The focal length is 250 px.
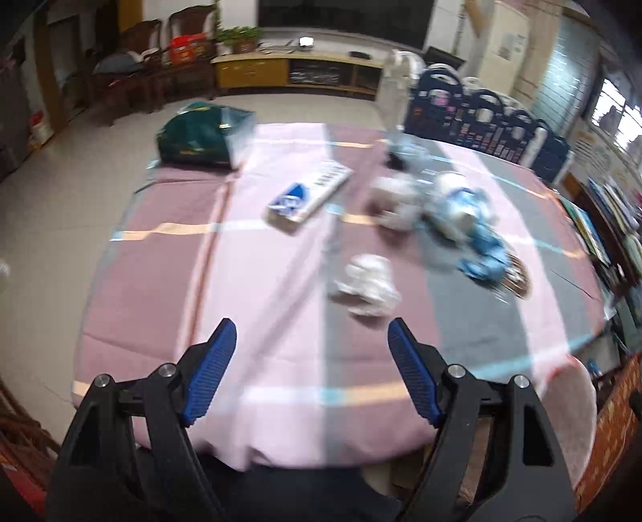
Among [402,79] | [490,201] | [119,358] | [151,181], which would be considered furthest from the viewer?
[402,79]

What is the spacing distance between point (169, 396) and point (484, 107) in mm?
1852

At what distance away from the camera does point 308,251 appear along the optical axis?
0.265m

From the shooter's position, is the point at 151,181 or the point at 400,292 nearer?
the point at 400,292

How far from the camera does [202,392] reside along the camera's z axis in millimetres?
70

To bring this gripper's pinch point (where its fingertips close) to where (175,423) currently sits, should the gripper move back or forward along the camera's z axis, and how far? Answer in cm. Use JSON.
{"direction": "back", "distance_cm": 8.3}

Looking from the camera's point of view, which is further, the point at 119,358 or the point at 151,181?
the point at 151,181

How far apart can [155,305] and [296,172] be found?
26.4 cm

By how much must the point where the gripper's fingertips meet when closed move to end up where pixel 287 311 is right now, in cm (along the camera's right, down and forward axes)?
(-2.1, 1.4, 9.3)

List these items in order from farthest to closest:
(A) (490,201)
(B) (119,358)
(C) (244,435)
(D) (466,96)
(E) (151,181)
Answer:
(D) (466,96) > (A) (490,201) > (E) (151,181) > (B) (119,358) > (C) (244,435)

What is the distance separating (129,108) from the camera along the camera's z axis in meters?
1.787

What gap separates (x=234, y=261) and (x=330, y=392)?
163 mm

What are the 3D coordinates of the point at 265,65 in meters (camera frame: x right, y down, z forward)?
(-0.377, -1.600, 1.571)

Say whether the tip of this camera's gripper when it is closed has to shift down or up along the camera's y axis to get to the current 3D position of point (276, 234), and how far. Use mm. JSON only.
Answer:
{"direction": "up", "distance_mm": 62}

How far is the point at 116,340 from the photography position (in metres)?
0.185

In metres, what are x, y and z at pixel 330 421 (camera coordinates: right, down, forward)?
(0.016, 0.134, 0.170)

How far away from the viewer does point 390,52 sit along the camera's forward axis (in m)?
1.353

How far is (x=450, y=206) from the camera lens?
0.283 metres

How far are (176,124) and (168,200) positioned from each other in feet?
0.440

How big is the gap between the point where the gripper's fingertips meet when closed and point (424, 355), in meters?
0.066

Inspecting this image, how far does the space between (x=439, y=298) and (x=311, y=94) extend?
2194 millimetres

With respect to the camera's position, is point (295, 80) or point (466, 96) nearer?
point (466, 96)

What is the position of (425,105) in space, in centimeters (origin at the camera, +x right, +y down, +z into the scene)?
(70.1, -92.4, 117.2)

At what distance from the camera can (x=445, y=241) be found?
29.8cm

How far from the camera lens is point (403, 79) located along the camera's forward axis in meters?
1.202

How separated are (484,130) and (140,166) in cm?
227.4

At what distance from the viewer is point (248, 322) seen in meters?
0.218
